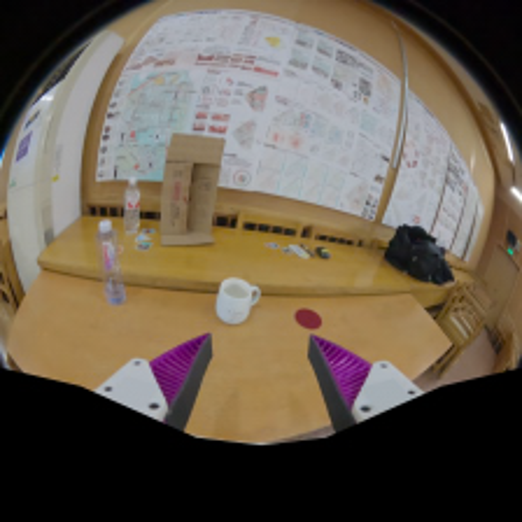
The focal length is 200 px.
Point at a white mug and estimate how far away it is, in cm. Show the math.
Location: (236, 299)
Endpoints: (222, 321), (246, 281)
Apparent span = √((246 − 222)² + (321 − 281)²) = 47 px
Real span ≈ 12.2 cm
Distance = focal length × real span / apparent span = 200 × 12.2 / 47 = 51.9 cm
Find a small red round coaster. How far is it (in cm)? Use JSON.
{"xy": [308, 318], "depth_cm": 61.4}
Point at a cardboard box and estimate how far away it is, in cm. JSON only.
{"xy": [192, 187], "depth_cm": 74.6}
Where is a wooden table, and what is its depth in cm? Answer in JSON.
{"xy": [140, 327], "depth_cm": 42.3}
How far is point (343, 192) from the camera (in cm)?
105.4
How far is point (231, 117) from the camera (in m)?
0.749
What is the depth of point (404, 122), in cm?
84.2
